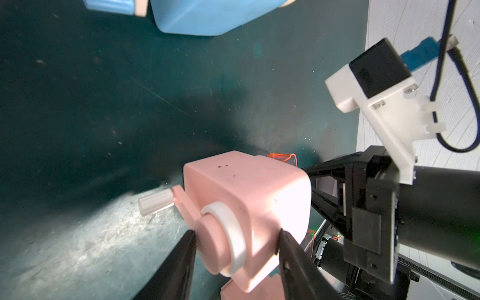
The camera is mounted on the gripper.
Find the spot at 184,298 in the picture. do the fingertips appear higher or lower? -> Higher
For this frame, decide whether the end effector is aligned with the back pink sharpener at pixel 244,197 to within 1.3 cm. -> Nope
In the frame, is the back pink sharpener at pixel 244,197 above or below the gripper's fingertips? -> Above
